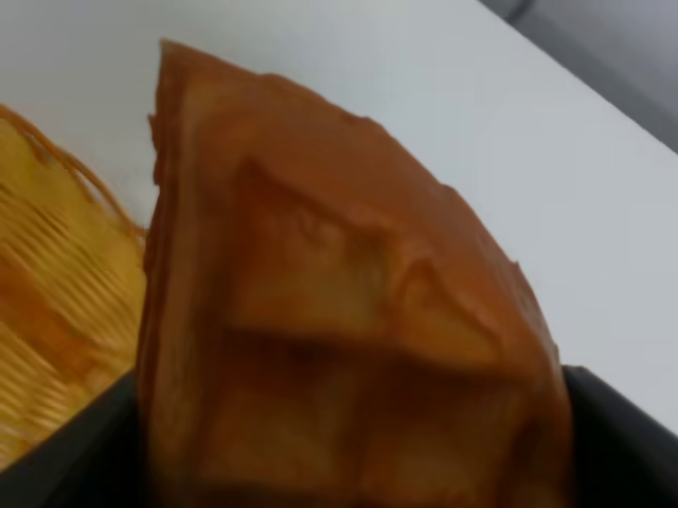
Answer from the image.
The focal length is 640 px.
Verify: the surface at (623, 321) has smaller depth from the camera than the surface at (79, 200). no
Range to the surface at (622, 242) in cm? 31.3
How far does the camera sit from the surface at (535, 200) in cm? 30.7
